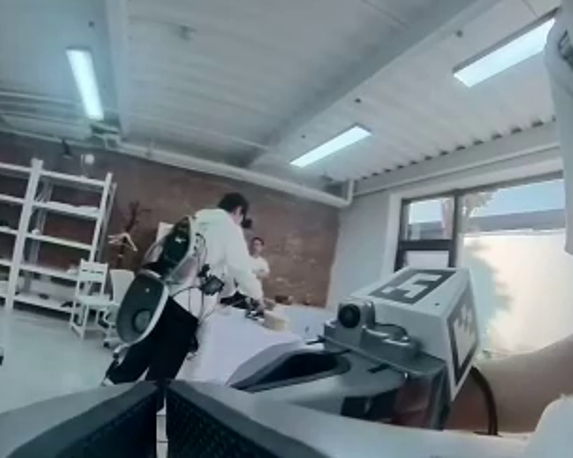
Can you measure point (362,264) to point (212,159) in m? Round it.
2.9
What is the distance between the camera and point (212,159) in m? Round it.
4.5
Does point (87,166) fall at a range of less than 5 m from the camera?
Yes
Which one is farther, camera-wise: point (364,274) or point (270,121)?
point (364,274)
